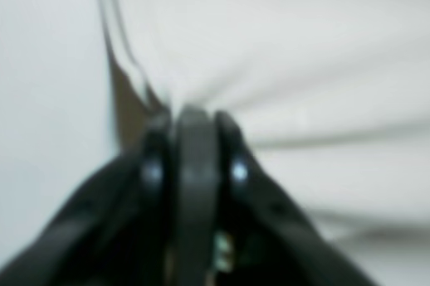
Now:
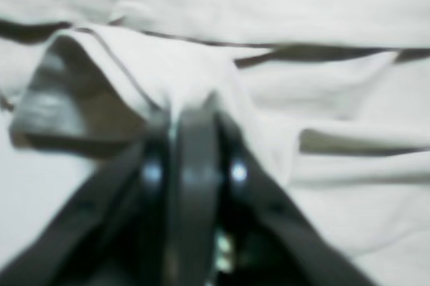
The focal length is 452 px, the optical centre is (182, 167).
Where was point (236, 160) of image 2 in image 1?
on the gripper
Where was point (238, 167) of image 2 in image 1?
on the gripper
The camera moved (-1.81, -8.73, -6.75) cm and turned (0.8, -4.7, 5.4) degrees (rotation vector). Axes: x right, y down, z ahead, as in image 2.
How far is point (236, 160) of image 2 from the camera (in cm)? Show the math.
Match in image 1: it moves with the camera, so can't triangulate
Depth ≈ 10.3 cm
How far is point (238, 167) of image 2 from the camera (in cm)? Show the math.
Match in image 1: it moves with the camera, so can't triangulate
Depth ≈ 10.2 cm
